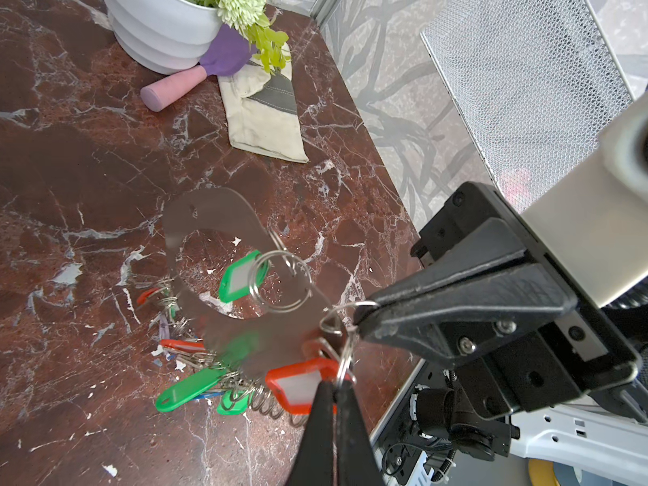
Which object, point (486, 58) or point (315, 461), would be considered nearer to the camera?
point (315, 461)

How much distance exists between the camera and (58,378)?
23.1cm

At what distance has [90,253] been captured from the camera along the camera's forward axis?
0.27 metres

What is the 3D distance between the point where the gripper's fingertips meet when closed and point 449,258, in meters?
0.07

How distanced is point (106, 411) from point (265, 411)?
14.1 cm

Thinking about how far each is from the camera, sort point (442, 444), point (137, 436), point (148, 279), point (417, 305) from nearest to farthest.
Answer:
point (417, 305) < point (137, 436) < point (148, 279) < point (442, 444)

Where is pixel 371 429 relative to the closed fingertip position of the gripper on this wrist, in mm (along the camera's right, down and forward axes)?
(66, 199, 296)

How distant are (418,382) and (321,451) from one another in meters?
0.47

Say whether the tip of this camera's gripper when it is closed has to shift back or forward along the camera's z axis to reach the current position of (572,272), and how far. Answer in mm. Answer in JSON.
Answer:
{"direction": "forward", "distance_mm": 26}

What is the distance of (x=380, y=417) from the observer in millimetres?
405

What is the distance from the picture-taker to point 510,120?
0.48 meters

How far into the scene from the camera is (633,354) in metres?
0.10

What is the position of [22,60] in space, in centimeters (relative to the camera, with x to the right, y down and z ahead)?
(-29.7, -16.9, 28.2)

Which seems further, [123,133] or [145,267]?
[123,133]

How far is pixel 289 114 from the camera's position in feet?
1.56

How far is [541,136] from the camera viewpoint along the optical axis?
453 mm

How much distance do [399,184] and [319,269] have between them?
1.153 ft

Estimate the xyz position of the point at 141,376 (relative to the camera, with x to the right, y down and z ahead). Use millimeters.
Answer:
(-169, 116, 262)

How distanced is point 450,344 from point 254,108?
1.398 ft

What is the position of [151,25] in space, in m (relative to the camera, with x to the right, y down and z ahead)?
(-0.182, -0.216, 0.296)

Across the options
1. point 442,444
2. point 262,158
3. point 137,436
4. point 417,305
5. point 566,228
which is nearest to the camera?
point 417,305

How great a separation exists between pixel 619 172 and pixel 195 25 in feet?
1.24

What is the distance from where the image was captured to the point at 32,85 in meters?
0.28

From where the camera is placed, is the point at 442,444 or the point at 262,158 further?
the point at 442,444

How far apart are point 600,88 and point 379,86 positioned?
1.316ft

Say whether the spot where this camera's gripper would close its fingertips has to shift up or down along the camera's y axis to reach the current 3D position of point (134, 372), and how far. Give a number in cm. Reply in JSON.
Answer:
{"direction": "down", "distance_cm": 6.1}

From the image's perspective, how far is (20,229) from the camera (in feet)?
0.80
